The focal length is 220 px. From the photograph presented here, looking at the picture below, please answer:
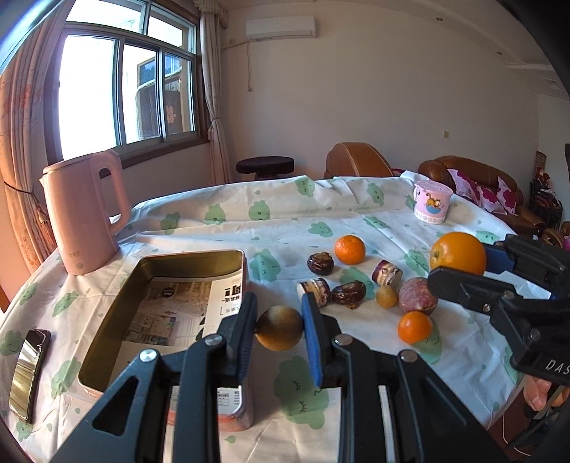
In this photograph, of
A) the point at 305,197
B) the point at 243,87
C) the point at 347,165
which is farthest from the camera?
the point at 243,87

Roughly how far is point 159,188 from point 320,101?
192.0 centimetres

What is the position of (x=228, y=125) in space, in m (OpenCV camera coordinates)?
(-0.593, -1.409, 2.267)

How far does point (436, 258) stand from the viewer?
0.319ft

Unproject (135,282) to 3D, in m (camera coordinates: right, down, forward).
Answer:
(-0.183, 0.050, 0.232)

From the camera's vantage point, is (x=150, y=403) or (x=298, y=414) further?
(x=298, y=414)

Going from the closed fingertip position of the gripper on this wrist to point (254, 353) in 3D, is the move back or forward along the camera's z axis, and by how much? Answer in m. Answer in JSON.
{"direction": "forward", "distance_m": 0.058}

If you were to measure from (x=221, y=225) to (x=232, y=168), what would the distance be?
224.1 cm

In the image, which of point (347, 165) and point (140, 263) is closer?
point (140, 263)

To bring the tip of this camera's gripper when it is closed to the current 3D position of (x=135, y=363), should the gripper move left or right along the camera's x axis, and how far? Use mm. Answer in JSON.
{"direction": "left", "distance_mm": 52}

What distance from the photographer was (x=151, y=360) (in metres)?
0.061

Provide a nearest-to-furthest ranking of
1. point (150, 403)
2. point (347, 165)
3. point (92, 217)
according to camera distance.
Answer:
point (150, 403) → point (92, 217) → point (347, 165)

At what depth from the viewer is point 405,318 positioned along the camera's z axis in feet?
0.600

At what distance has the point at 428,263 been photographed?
29.1 centimetres

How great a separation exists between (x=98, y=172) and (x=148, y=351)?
0.400 metres

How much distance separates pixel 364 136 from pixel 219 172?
1.726 meters

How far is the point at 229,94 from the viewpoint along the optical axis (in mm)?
2102

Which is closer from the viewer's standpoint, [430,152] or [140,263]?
[140,263]

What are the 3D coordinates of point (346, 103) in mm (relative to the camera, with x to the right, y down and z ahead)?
(772, -1594, 2014)

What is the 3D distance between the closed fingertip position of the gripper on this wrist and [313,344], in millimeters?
53

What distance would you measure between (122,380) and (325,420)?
150mm

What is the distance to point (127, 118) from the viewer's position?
1071 mm

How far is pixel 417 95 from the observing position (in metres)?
1.768

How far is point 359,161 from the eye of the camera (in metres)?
1.307

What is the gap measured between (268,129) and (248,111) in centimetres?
33.9

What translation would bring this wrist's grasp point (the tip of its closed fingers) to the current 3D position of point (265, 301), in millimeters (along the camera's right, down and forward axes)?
(-16, 33, 119)

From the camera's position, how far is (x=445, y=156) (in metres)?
2.001
